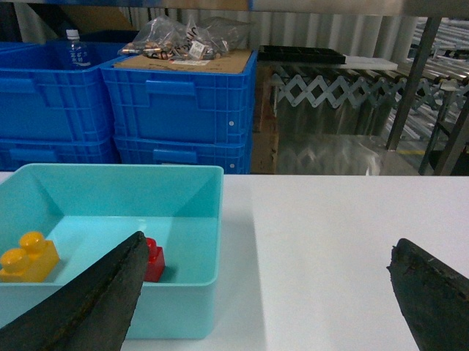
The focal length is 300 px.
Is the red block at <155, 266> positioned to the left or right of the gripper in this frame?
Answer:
Left.
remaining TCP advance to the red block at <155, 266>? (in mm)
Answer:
About 197 millimeters.
